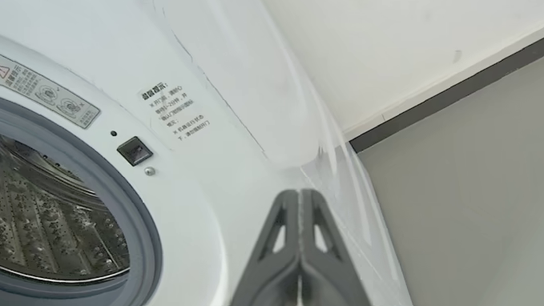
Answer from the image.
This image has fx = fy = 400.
[request] Between the surface at [81, 249] and the surface at [489, 271], how far is it?
[reply] 72.1 cm
[request] What depth does the camera see the surface at [126, 115] at?
[reply] 33.3 cm
[request] Estimate the distance from the camera to the surface at [235, 229].
[reply] 37.1 cm
[request] How far is the surface at [81, 249] from me, looking through this camera?
[reply] 75.7 cm
[request] what depth is the surface at [389, 60] at
[reply] 90.7 cm
[request] Checking: how far is the surface at [209, 186] from my camera right now?
[reply] 34.6 cm
[request] Judging from the image, how far is the surface at [235, 229] from the surface at [209, 186]?
[reply] 5.3 cm
[request] Straight-line distance, the surface at [389, 60] to the surface at [172, 140]?
[reply] 71.1 cm
